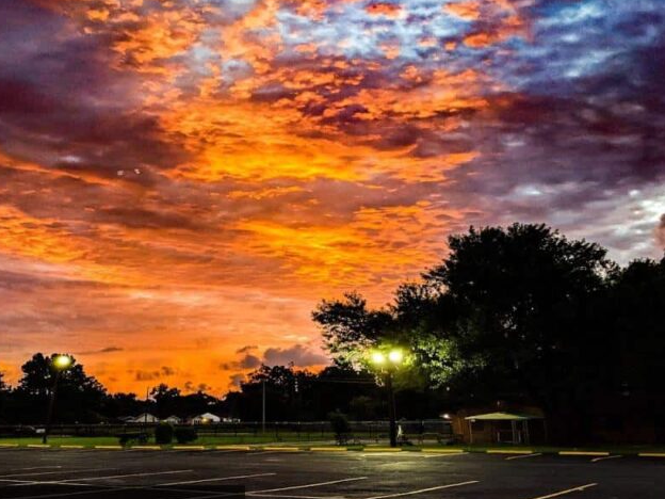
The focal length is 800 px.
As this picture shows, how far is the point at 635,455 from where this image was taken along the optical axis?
114 feet

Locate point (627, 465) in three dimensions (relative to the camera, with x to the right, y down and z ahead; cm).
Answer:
(975, 719, 2702)

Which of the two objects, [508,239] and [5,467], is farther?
[508,239]

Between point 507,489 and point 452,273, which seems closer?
point 507,489

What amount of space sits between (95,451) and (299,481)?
22524 millimetres

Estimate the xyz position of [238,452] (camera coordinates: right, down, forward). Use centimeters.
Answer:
(-449, 965, 3737)

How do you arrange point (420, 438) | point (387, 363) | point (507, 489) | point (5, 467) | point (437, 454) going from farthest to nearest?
point (420, 438) → point (387, 363) → point (437, 454) → point (5, 467) → point (507, 489)

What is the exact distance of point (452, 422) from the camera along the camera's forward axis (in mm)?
59260

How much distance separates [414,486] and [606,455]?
1873 centimetres

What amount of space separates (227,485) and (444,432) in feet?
186

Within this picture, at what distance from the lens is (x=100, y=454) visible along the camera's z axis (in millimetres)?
35517

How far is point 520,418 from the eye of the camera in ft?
158

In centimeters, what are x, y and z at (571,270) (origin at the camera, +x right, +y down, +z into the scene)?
(1400, 125, 4779)

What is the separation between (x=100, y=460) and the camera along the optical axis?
101ft

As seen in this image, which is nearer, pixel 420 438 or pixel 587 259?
pixel 587 259

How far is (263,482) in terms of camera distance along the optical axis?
1981cm

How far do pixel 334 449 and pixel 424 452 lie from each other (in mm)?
4924

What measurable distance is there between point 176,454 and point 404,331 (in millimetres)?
20348

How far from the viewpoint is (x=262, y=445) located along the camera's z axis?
45.7 m

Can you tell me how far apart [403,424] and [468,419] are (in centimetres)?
2450

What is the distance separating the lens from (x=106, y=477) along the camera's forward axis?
851 inches

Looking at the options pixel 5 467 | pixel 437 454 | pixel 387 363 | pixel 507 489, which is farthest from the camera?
pixel 387 363

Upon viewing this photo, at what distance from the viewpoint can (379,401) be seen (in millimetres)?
76165
